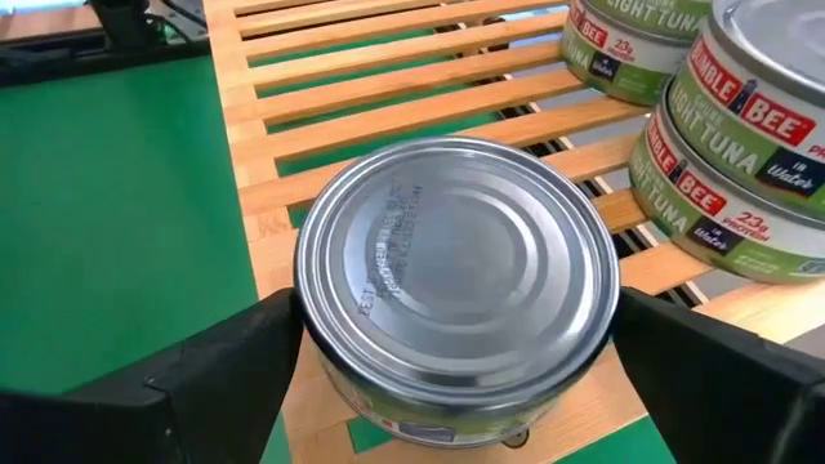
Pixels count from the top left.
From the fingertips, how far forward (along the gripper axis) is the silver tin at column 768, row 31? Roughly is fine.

4 cm from the fingertips.

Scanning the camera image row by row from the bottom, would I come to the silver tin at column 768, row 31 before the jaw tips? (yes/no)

No.

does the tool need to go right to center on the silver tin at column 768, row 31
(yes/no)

Yes.

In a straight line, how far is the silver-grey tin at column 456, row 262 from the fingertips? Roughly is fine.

Looks like 2 cm.

